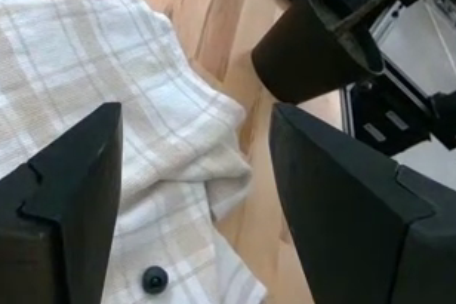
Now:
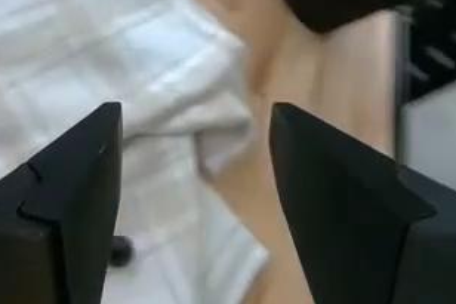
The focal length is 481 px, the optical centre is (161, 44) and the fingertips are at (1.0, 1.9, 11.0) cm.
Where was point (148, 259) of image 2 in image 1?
[178, 287]
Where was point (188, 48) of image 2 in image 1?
[196, 108]
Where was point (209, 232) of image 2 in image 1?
[223, 264]
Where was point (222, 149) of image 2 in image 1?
[226, 196]
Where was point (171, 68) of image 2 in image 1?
[184, 125]
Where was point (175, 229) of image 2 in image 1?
[197, 260]
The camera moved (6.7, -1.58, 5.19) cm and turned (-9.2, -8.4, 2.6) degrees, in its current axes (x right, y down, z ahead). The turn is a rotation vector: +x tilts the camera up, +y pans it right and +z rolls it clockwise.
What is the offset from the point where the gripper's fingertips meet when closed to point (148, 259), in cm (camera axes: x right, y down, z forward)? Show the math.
Same point in image 1: (178, 287)
Lens distortion: small
Without the rotation = (178, 287) rotated by (9.2, 8.4, -2.6) degrees = (255, 197)
Parallax in x = 255 - 148 = 107 px
Pixels from centre = 255 - 161 = 94 px
Depth = (focal length * move right - pixels from centre * move ahead) / parallax = (481 * 6.7 - 94 * 5.19) / 107 = (3222.7 - 487.86) / 107 = 2734.84 / 107 = 25.6 cm
Right of the camera = (x - centre x) * depth / focal length = (148 - 161) * 25.6 / 481 = -0.7 cm
Down from the camera = (y - centre y) * depth / focal length = (259 - 44) * 25.6 / 481 = 11.4 cm
From the fingertips = (right, down, depth) - fingertips = (-0.7, 11.4, 25.6) - (1.0, 1.9, 11.0) = (-1.7, 9.5, 14.6) cm
Is that point where the fingertips would close? no
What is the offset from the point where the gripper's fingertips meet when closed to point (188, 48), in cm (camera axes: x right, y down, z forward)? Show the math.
Same point in image 1: (196, 108)
Lens distortion: small
Without the rotation = (196, 108) rotated by (9.2, 8.4, -2.6) degrees = (269, 28)
Parallax in x = 269 - 188 = 81 px
Pixels from centre = 269 - 161 = 108 px
Depth = (focal length * move right - pixels from centre * move ahead) / parallax = (481 * 6.7 - 108 * 5.19) / 81 = (3222.7 - 560.52) / 81 = 2662.18 / 81 = 32.9 cm
Right of the camera = (x - centre x) * depth / focal length = (188 - 161) * 32.9 / 481 = 1.8 cm
Down from the camera = (y - centre y) * depth / focal length = (48 - 44) * 32.9 / 481 = 0.3 cm
From the fingertips = (right, down, depth) - fingertips = (1.8, 0.3, 32.9) - (1.0, 1.9, 11.0) = (0.8, -1.6, 21.9) cm
Is that point where the fingertips would close? no
